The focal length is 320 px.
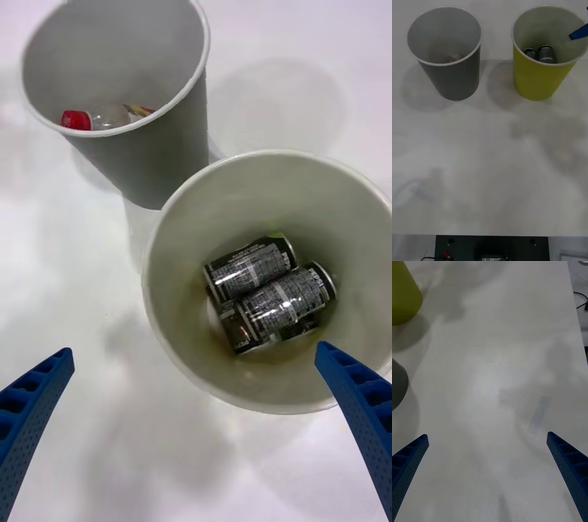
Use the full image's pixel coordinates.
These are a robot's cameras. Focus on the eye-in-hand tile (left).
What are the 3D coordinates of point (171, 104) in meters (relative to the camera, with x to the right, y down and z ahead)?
(-0.019, -0.145, 0.289)

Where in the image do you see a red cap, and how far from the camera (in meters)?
(76, 119), 0.383 meters

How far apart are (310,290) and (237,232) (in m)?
0.113

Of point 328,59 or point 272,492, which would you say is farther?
point 328,59

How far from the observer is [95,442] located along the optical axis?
442 mm

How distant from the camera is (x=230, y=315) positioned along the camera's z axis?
36.7 cm

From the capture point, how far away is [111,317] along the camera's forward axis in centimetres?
48.6

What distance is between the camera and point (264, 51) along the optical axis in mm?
571

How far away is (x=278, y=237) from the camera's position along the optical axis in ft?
1.210

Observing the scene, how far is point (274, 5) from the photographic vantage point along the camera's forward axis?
598 millimetres

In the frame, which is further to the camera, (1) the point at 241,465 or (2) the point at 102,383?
(2) the point at 102,383

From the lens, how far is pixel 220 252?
1.358ft

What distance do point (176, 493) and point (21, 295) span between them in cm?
37.1

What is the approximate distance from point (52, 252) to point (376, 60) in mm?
630

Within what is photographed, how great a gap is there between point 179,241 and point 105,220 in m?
0.259

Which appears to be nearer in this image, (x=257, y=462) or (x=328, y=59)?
(x=257, y=462)

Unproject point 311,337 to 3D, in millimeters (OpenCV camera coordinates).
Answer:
(141, 88, 380)

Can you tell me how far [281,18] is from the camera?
58.7cm
